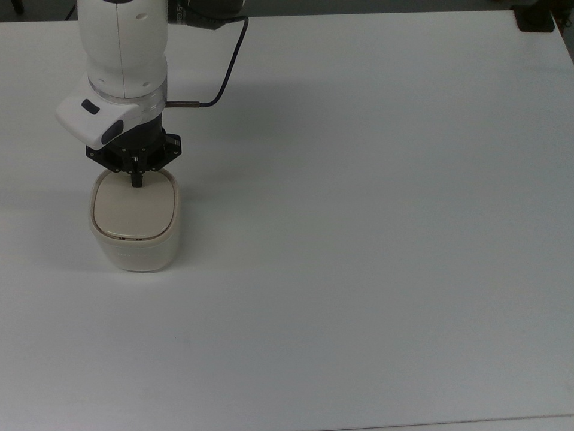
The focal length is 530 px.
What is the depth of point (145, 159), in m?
0.706
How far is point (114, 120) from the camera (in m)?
0.565
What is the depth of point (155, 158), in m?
0.740
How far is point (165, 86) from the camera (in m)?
0.588
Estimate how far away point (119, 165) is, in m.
0.732
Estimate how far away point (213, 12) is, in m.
0.561
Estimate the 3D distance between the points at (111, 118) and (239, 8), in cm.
18.4
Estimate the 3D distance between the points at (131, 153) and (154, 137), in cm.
6.3
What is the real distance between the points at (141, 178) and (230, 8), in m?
0.286
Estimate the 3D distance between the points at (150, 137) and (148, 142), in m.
0.009
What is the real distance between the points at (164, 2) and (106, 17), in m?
0.060
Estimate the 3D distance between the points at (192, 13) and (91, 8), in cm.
13.1
